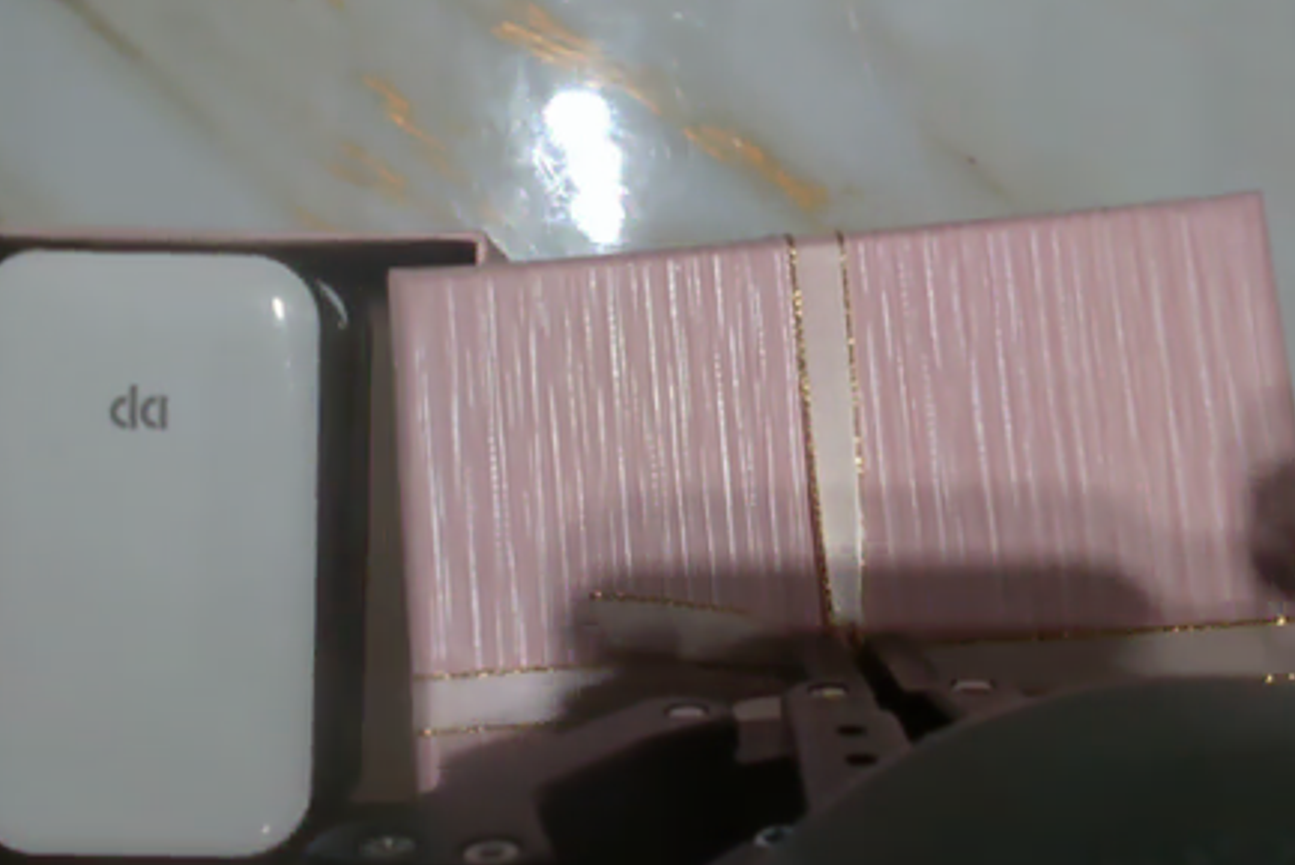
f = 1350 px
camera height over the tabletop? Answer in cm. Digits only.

35.8

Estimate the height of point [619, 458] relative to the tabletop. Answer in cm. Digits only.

18.4

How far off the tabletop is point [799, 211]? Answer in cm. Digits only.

0.0

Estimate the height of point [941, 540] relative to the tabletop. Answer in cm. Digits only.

18.9

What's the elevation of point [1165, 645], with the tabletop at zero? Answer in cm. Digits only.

19.2

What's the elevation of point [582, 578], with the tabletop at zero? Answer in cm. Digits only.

18.5

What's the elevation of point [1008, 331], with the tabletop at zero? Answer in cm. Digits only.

18.7

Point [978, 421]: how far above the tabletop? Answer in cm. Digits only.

18.7

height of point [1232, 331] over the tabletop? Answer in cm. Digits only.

18.9

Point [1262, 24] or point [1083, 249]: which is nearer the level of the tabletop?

point [1262, 24]

